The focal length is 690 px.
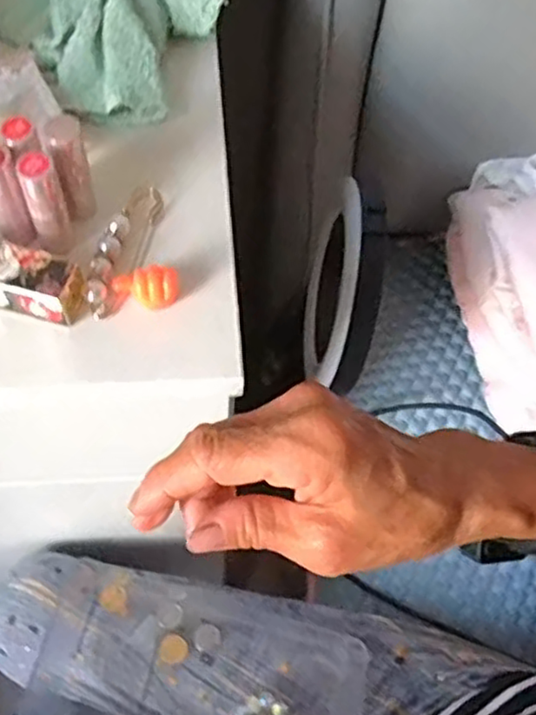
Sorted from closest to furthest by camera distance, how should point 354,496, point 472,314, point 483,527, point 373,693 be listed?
point 354,496
point 483,527
point 373,693
point 472,314

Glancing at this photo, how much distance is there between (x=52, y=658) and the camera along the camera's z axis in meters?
0.498

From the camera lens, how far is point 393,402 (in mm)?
661

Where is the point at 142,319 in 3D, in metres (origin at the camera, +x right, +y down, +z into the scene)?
(-0.060, -0.017, 0.322)

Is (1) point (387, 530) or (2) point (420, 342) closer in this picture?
(1) point (387, 530)

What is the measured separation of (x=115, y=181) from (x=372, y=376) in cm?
37.6

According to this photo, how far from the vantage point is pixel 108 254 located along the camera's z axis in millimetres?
327

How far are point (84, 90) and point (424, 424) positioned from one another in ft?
1.382

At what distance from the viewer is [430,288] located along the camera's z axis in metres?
0.722

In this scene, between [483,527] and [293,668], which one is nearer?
[483,527]

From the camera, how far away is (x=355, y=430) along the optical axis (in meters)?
0.255

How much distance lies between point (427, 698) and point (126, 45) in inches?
17.85

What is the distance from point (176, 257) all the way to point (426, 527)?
0.173 metres

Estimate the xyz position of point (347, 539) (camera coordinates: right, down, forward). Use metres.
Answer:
(0.029, 0.068, 0.255)

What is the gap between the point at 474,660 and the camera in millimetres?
503

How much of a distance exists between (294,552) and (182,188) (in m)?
0.192

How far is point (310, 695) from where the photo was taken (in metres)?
0.486

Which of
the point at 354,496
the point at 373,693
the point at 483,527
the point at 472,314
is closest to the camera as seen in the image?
the point at 354,496

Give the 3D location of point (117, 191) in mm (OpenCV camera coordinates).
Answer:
(-81, -87, 366)

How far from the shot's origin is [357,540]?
0.256 meters

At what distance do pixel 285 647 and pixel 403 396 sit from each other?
0.266m

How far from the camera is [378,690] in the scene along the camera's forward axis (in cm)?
48.1

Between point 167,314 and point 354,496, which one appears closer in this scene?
point 354,496
